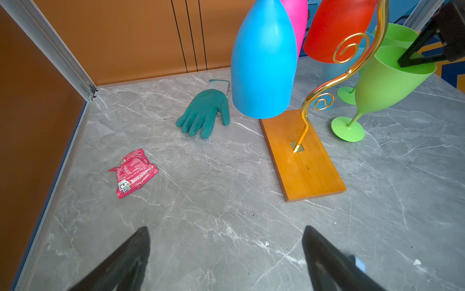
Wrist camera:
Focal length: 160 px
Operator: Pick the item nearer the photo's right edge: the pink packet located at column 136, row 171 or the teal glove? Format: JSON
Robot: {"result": "the teal glove"}
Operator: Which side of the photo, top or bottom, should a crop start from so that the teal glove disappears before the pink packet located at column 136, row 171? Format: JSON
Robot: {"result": "top"}
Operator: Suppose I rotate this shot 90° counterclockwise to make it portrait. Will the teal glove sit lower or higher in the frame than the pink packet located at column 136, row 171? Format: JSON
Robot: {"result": "higher"}
